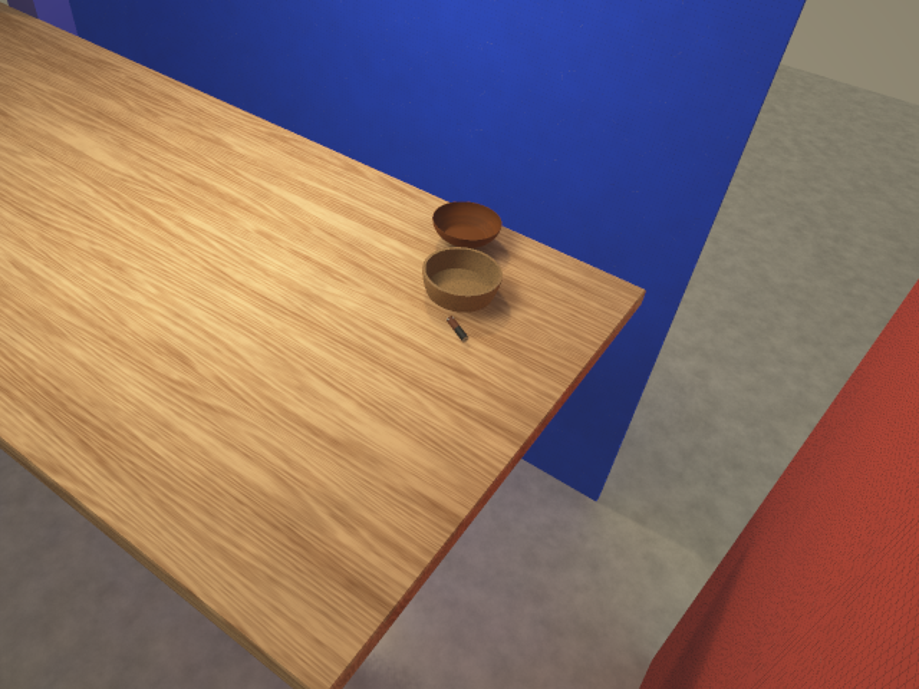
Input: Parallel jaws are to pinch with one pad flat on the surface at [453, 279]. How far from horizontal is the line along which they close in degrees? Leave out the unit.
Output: 90
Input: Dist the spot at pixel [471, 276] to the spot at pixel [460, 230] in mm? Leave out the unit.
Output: 113
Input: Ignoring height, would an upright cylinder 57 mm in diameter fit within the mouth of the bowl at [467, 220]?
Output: yes
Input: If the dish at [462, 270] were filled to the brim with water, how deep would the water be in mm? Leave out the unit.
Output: 31
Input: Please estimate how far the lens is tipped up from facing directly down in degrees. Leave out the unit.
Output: 47
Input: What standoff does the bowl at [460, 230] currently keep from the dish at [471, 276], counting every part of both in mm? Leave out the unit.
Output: 17
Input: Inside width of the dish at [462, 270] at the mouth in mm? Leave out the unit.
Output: 104
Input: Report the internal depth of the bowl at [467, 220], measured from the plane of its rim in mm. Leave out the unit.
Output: 29
